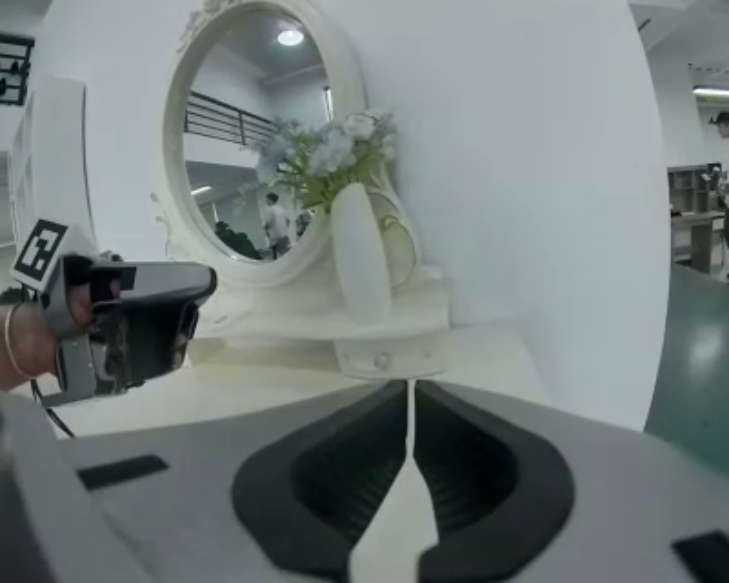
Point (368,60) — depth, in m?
Depth: 0.410 meters.
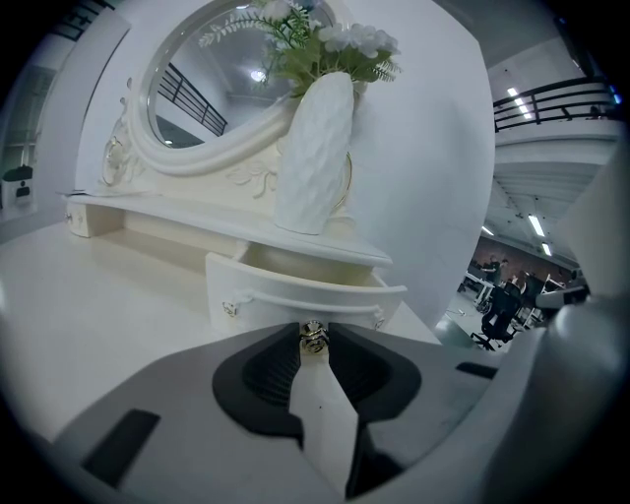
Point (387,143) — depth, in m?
Depth: 0.262 meters.
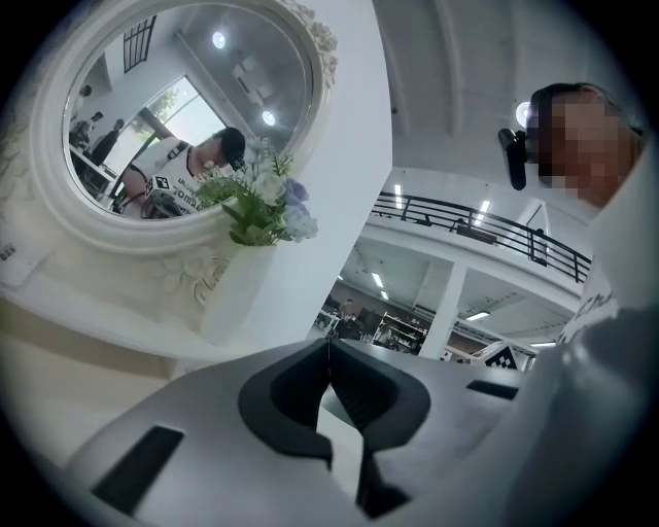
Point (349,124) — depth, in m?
Depth: 0.494 meters.
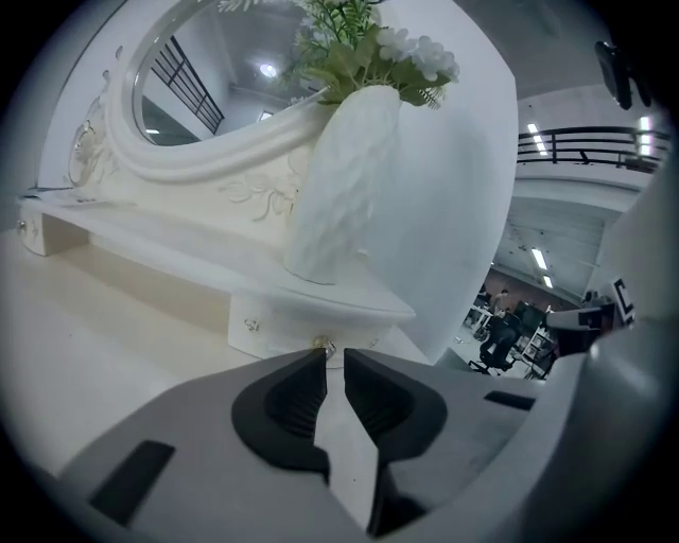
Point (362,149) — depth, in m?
Depth: 0.104 meters.
